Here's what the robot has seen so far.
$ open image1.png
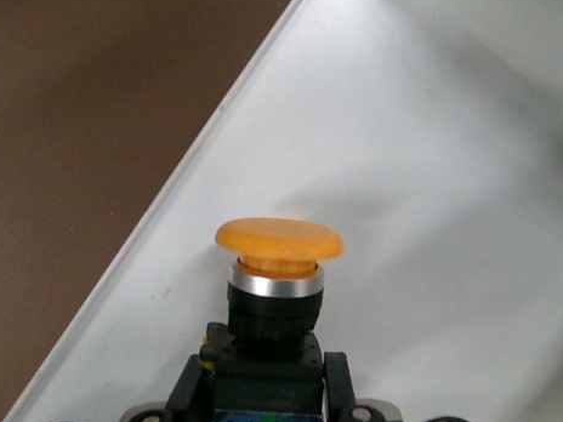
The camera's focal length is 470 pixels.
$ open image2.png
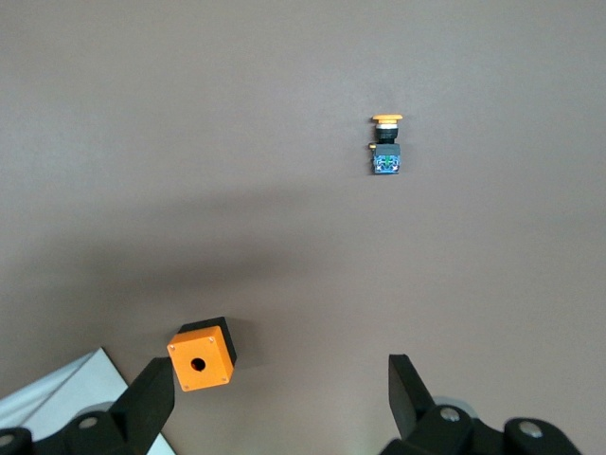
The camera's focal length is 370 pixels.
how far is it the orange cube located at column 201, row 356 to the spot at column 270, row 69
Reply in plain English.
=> Around 41.2cm.
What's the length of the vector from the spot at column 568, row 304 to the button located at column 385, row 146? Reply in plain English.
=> Around 38.0cm, point to point.
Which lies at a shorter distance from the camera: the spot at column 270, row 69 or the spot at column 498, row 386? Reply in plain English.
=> That's the spot at column 270, row 69.
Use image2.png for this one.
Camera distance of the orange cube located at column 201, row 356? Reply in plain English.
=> It's roughly 52.3cm from the lens.
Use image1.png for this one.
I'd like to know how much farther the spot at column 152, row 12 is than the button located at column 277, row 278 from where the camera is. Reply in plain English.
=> It's 23.9cm farther away.
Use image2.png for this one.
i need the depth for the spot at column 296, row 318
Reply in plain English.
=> I'd estimate 57.5cm.
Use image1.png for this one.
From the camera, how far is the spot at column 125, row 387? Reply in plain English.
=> Somewhere near 18.4cm.
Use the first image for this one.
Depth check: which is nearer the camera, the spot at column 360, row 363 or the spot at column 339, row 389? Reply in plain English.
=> That would be the spot at column 339, row 389.
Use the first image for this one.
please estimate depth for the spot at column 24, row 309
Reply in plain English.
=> Somewhere near 40.3cm.
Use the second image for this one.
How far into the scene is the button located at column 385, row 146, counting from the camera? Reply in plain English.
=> I'd estimate 48.8cm.
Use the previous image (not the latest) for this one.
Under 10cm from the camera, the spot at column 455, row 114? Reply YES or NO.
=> NO
